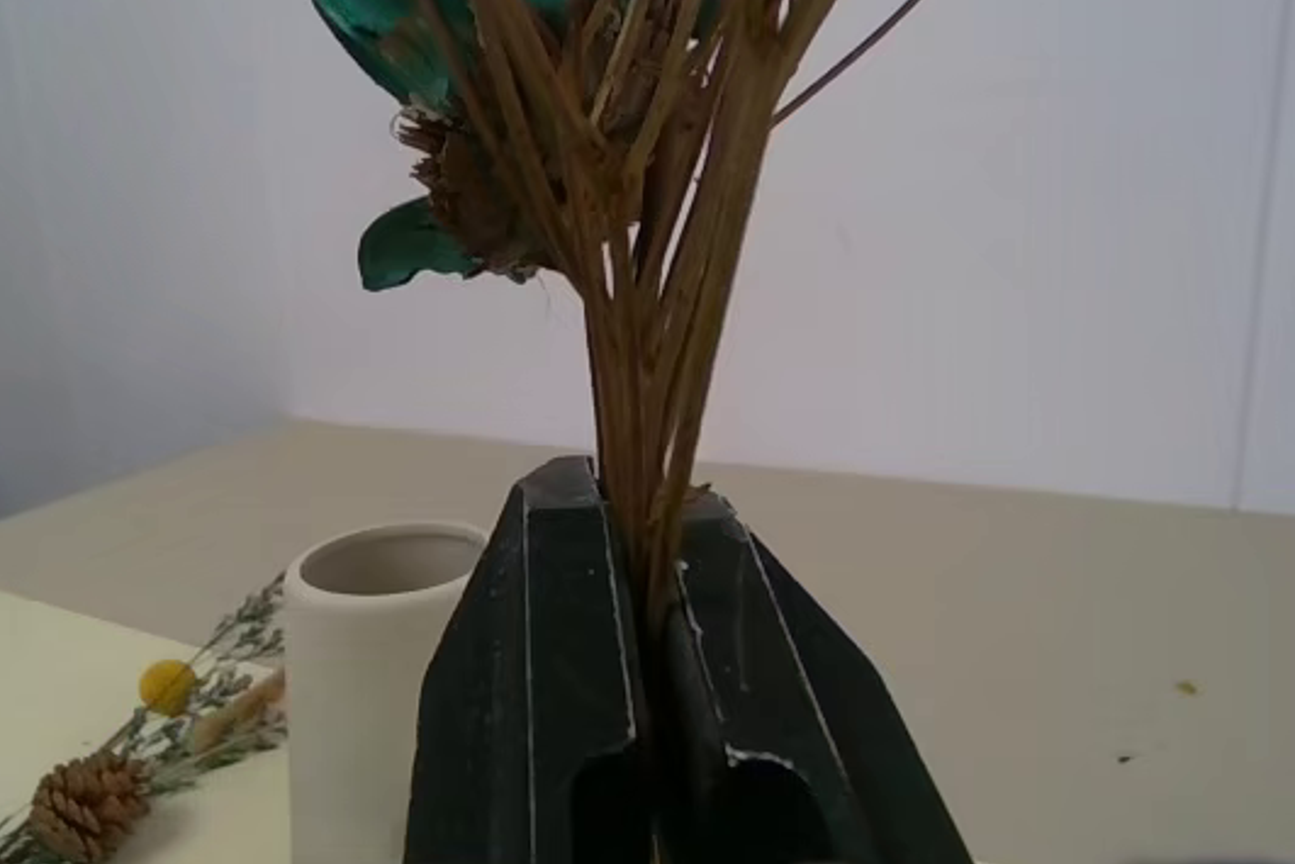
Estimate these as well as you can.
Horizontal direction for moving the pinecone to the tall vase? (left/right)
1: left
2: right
2: right
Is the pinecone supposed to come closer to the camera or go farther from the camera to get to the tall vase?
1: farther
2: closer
2: closer
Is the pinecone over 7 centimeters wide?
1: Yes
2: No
2: No
